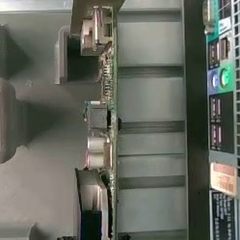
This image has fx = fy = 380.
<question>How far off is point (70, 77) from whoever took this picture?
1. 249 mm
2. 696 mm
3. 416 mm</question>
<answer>1</answer>
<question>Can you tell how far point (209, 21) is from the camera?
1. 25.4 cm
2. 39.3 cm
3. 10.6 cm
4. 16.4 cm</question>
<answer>1</answer>
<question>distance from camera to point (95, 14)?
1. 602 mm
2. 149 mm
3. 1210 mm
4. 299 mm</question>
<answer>2</answer>
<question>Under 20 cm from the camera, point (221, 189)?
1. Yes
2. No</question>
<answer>2</answer>
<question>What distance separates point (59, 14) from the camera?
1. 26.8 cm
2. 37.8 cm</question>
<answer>1</answer>
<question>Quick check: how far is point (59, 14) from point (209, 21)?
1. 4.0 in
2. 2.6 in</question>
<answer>1</answer>
